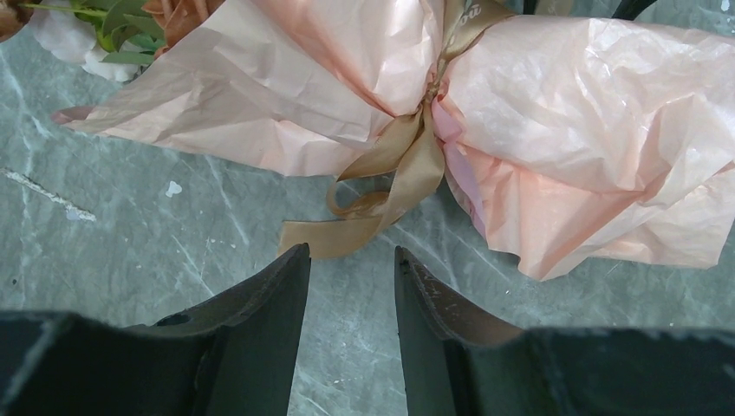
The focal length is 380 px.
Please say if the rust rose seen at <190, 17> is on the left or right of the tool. Left, as far as I can tell.
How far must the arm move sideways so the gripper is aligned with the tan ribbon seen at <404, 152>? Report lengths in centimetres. I'd say 2.5 centimetres to the right.
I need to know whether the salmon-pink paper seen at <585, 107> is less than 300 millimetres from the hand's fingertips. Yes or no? Yes
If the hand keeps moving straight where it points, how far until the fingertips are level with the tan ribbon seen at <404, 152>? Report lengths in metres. The tan ribbon seen at <404, 152> is 0.069 metres ahead.
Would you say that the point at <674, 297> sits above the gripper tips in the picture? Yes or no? No.
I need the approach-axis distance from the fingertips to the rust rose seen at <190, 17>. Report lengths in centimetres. Roughly 8.9 centimetres.
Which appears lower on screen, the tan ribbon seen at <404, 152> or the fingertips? The fingertips are lower in the image.
